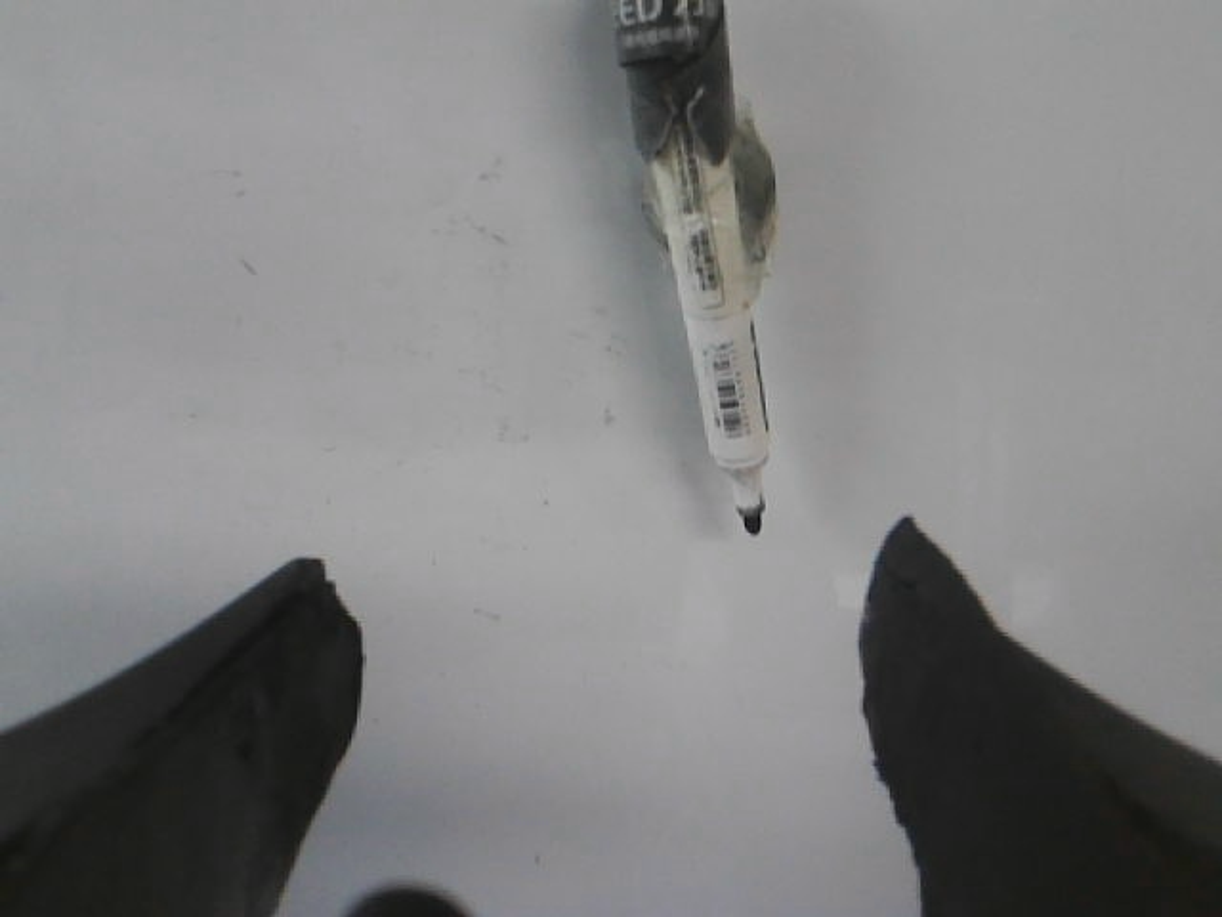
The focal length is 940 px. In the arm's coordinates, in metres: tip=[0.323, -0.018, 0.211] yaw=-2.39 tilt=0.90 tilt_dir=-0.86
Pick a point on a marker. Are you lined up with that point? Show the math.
Marker: pixel (711, 186)
Going straight down, the gripper lands at: (548, 872)
Gap right in the picture ≈ 0.020 m
Gap up in the picture ≈ 0.102 m
Picture right, in the arm's axes = (cos(yaw), sin(yaw)) = (cos(-2.39), sin(-2.39)) = (-0.731, -0.683)
Picture up, in the arm's axes = (-sin(yaw), cos(yaw)) = (0.683, -0.731)
Move = gap right × picture right + gap up × picture up = 0.020 × (-0.731, -0.683) + 0.102 × (0.683, -0.731) = (0.055, -0.088) m
Goal = tip + move = (0.323, -0.018) + (0.055, -0.088) = (0.378, -0.106) m
Length of the move = √(0.055² + (-0.088)²) = 0.104 m
Lined up (within 0.02 m)? 0.104 ≥ 0.02, so no
